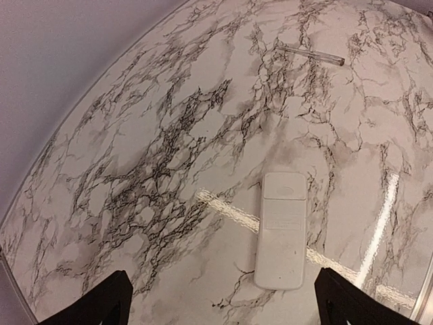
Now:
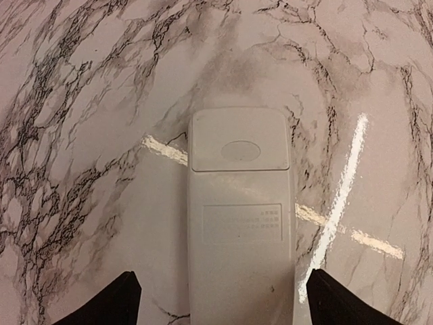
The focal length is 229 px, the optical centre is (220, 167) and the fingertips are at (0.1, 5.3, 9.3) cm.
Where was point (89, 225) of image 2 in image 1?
[204, 223]
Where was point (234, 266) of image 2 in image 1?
[279, 240]
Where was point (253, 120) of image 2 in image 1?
[291, 178]
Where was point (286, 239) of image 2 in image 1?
[302, 229]
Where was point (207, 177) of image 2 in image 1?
[270, 201]
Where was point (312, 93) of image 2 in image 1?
[322, 165]
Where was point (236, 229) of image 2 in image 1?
[281, 223]
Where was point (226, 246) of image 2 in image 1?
[276, 231]
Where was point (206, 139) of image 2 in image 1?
[270, 185]
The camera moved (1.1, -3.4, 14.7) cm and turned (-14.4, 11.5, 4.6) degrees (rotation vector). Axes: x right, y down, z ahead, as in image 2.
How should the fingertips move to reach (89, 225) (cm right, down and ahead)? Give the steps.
Match in image 1: (204, 223)
Lens distortion: too large to triangulate
Depth ≈ 12.6 cm
Right of the camera ≈ -8.3 cm
Down from the camera ≈ 3.7 cm
Offset = (right, down, depth) - fingertips = (-8.3, 3.7, 12.6) - (0.1, 5.3, 9.3) = (-8.4, -1.6, 3.3) cm
Between the fingers? no
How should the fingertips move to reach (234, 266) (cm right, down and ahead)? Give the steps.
Match in image 1: (279, 240)
Lens distortion: small
Without the rotation = (279, 240) rotated by (14.4, -11.5, -4.6) degrees = (233, 176)
Parallax in y = 176 - 266 = -90 px
Pixels from centre = 176 - 167 = 9 px
Depth = (focal length · move down - pixels from centre · move ahead) / parallax = (229 · (-3.4) - 9 · 14.7) / (-90) = (-778.6 - 132.3) / (-90) = -910.9 / (-90) = 10.1 cm
Right of the camera ≈ 0.7 cm
Down from the camera ≈ 4.7 cm
Offset = (right, down, depth) - fingertips = (0.7, 4.7, 10.1) - (0.1, 5.3, 9.3) = (0.6, -0.6, 0.8) cm
Between the fingers? maybe
